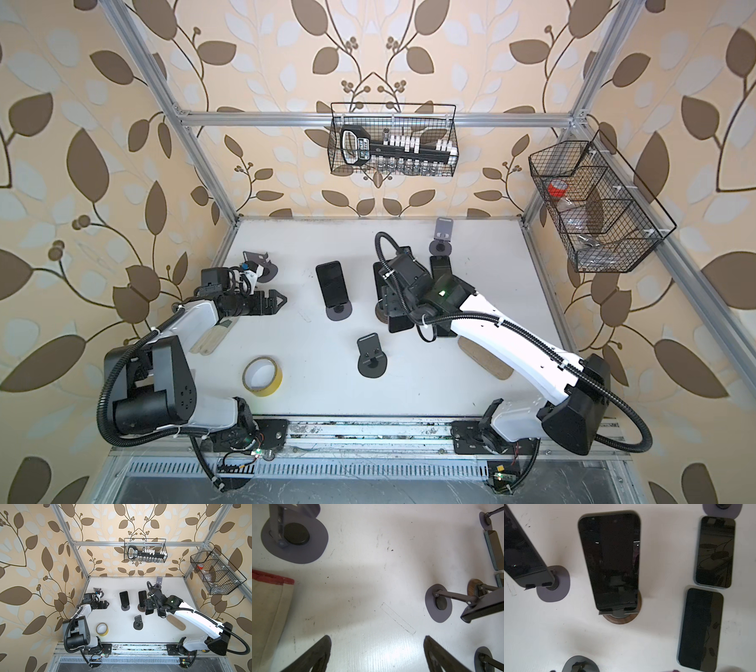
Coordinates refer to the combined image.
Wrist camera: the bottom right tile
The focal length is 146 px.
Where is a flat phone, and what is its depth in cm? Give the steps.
Pixel: (715, 551)
Edges: (711, 586), (718, 517)
Size in the image = sqrt((718 - 711)**2 + (586 - 517)**2) = 69 px
True size ~ 14.6 cm
Distance = focal length * true size / size in the image = 146 * 14.6 / 69 = 30.9 cm
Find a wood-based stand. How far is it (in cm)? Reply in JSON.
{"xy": [623, 620], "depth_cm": 30.6}
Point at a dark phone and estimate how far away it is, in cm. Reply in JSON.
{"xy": [611, 558], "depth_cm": 19.1}
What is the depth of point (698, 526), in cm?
33.2
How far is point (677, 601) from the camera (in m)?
0.309
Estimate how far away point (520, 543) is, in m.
0.215
